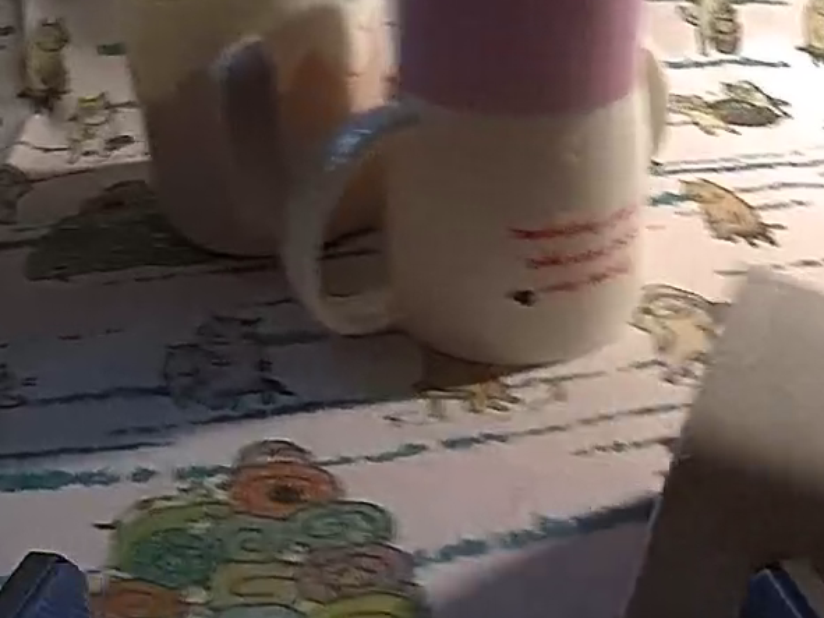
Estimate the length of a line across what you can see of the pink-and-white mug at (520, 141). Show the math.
True size ~ 7.7 cm
Opposite edges: (347, 127), (650, 153)
Size in pixels = sqrt((650 - 347)**2 + (153 - 127)**2) = 304 px
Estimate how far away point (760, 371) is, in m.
0.12
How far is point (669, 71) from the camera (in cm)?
38.8
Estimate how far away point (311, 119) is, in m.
0.22
